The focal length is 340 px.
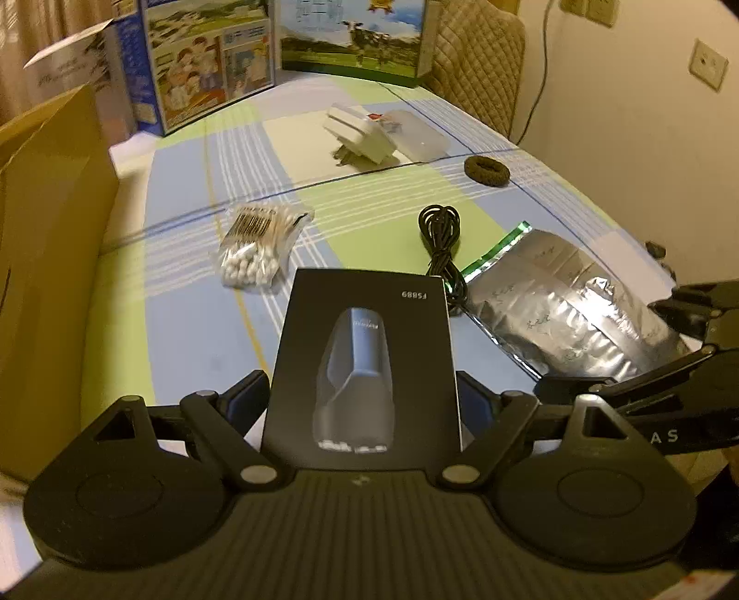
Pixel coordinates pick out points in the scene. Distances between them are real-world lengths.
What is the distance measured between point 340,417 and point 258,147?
334 mm

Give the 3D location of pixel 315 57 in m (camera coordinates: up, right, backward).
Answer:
(0.440, -0.086, -0.535)

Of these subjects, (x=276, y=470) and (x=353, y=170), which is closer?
(x=276, y=470)

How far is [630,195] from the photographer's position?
0.639 meters

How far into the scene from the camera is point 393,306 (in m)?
0.162

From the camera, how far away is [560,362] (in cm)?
17.4

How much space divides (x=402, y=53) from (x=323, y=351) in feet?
1.801

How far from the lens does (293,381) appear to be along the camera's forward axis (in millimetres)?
136

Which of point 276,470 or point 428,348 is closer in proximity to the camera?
point 276,470

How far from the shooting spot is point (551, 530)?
0.040m

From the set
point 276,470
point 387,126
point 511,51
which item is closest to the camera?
point 276,470

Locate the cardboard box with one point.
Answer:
(50, 240)

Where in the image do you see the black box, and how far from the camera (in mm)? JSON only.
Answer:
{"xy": [364, 364], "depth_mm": 139}

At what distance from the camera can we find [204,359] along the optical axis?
0.193 metres

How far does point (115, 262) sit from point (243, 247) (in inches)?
5.13

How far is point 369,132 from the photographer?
0.293 metres

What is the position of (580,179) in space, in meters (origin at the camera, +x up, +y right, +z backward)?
(0.307, 0.598, -0.766)

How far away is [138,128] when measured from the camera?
15.67 inches

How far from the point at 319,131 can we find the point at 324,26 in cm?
29.2
